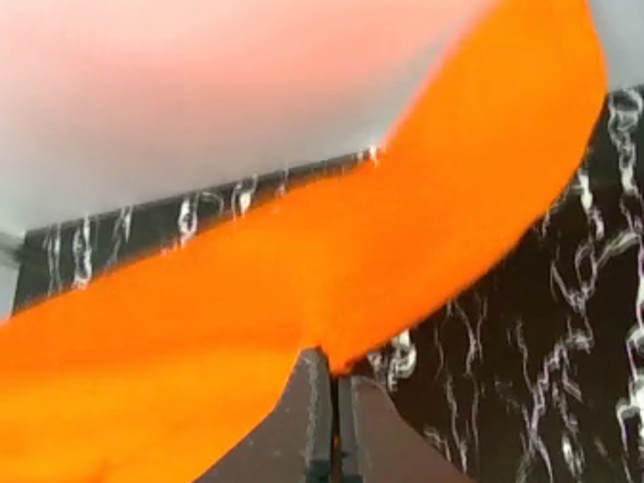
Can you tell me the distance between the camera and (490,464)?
0.56 m

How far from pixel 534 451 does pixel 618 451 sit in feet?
0.20

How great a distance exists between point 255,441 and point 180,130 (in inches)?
24.59

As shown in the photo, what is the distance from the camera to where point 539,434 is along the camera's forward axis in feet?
1.79

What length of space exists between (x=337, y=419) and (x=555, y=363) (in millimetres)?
487

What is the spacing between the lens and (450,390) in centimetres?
59.3

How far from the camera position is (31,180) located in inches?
31.83

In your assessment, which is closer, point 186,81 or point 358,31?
point 358,31

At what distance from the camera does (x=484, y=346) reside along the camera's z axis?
0.59 metres

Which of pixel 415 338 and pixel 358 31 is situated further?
pixel 415 338

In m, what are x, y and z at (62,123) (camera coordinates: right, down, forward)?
(-0.234, -0.106, 0.684)

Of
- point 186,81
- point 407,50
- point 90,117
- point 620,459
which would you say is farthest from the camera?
point 90,117

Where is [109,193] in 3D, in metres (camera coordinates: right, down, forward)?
(-0.234, -0.052, 0.838)

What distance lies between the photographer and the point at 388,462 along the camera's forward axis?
0.09 m

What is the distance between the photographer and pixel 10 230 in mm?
956

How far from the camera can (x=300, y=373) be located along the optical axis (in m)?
0.13

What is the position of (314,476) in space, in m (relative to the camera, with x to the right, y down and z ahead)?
(-0.001, 0.027, 0.084)

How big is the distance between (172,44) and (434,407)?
346mm

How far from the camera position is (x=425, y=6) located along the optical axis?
516mm

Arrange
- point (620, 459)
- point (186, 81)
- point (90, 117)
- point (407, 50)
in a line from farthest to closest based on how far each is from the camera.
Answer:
1. point (90, 117)
2. point (186, 81)
3. point (407, 50)
4. point (620, 459)

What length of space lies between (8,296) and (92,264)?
0.528 ft

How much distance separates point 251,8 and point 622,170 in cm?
30.7
